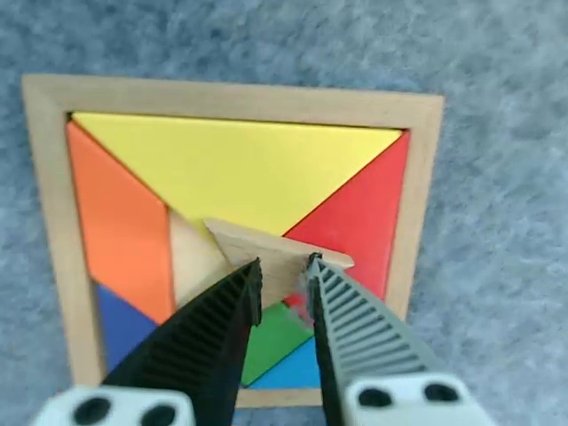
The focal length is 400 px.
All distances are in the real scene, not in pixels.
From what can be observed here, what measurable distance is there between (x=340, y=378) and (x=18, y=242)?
115 millimetres

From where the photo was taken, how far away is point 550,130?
0.451 feet

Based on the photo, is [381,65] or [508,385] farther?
[508,385]

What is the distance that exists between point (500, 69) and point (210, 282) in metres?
0.118

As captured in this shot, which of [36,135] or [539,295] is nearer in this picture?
[36,135]

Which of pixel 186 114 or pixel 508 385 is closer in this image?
pixel 186 114

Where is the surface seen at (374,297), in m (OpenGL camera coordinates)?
(0.024, -0.021, -0.104)

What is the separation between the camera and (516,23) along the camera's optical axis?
126mm

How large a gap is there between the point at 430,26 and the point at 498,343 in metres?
0.125

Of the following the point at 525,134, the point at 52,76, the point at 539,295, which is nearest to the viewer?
the point at 52,76

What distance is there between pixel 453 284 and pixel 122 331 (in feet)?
0.405

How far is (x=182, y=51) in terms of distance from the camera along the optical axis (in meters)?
0.120

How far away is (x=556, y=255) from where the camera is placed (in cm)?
15.2

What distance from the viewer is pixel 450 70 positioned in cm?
12.8

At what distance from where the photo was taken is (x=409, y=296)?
0.478 ft

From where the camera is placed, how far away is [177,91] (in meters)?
0.115

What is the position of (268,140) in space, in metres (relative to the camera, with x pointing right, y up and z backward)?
(-0.004, 0.023, -0.121)

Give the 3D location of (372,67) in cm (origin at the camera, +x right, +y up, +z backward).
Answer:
(2.8, 4.6, -12.6)

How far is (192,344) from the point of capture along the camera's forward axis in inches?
3.66

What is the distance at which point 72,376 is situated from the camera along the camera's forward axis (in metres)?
0.150

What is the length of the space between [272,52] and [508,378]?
0.163 m

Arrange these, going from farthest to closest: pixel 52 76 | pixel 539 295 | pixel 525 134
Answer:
pixel 539 295 > pixel 525 134 > pixel 52 76

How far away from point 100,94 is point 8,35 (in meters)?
0.032
